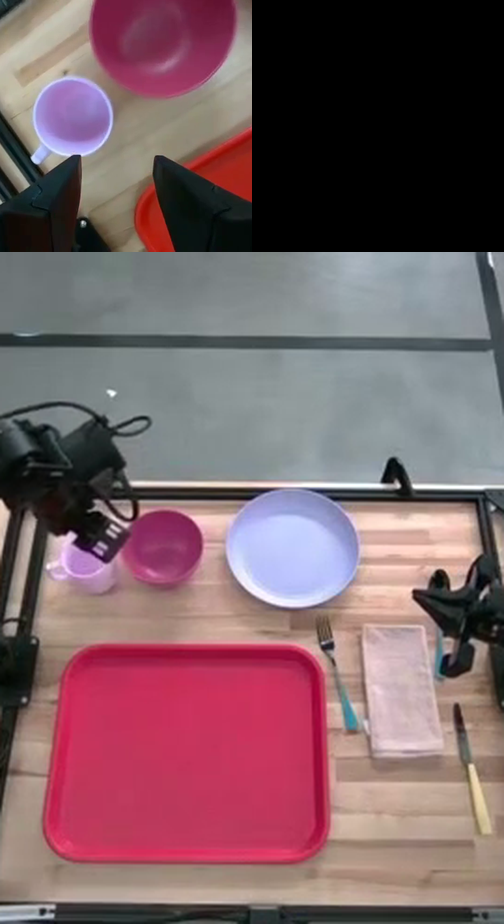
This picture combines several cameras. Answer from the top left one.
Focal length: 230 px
### Is the pink mug seen at (72, 116) sitting left or right of the fingertips?
A) right
B) left
B

